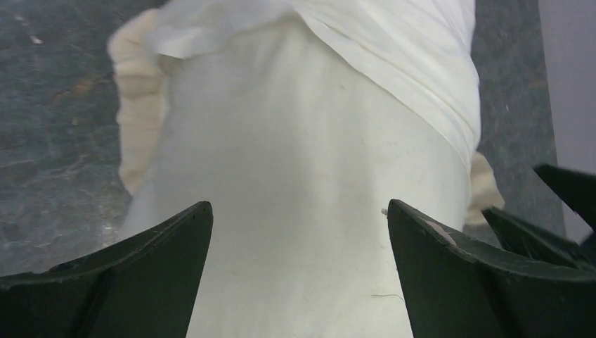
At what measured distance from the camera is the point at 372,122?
0.712 feet

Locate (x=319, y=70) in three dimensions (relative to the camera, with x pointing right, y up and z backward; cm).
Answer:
(1.2, 6.9, -21.2)

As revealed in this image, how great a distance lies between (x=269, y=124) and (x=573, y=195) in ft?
1.024

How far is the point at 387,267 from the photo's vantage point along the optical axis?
217 millimetres

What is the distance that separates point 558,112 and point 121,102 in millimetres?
818

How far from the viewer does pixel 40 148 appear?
29.2cm

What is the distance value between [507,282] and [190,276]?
0.345ft

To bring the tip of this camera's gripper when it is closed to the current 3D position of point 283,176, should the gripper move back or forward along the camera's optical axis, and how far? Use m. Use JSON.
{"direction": "forward", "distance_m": 0.057}

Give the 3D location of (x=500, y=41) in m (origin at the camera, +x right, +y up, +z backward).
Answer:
(0.387, 0.250, -0.588)

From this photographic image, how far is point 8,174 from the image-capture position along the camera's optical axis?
28.2cm

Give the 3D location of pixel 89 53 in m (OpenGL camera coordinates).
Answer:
(-0.223, 0.122, -0.314)

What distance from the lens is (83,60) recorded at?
312mm

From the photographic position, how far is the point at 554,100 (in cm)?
65.4

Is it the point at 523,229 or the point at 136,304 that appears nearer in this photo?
the point at 136,304

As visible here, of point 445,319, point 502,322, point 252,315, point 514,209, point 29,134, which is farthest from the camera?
point 514,209

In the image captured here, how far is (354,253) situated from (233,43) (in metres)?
0.171

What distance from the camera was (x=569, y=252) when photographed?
9.08 inches

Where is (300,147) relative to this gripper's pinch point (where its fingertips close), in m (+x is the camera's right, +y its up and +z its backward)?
(0.000, 0.034, -0.059)

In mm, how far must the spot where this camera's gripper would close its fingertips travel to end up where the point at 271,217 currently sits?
61

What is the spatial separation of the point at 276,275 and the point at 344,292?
0.161ft

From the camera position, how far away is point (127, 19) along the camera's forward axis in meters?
0.331

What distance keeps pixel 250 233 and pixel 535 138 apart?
0.661 metres

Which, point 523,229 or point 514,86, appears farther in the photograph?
point 514,86

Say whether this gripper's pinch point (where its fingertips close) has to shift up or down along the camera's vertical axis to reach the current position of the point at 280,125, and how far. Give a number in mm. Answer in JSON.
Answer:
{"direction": "up", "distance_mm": 49}

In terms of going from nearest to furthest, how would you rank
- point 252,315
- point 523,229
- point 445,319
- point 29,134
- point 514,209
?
point 445,319, point 252,315, point 523,229, point 29,134, point 514,209

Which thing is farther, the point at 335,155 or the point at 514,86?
the point at 514,86

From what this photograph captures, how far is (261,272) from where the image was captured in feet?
0.669
